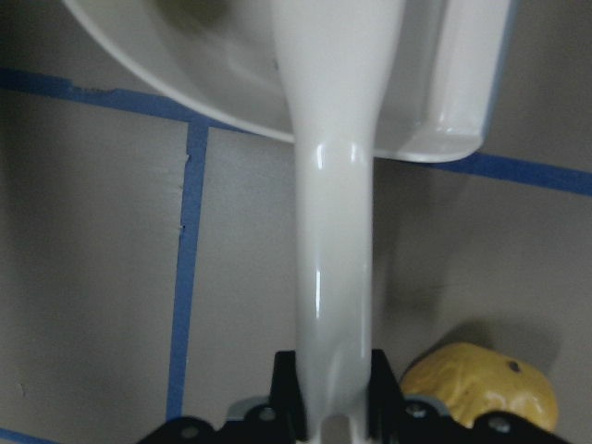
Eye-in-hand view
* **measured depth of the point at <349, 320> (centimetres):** 13
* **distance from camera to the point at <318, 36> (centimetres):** 12
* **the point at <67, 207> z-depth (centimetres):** 23
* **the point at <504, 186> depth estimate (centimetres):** 20
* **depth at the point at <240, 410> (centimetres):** 12
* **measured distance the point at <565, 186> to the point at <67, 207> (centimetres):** 25
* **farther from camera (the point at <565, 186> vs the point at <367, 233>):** point at <565, 186>
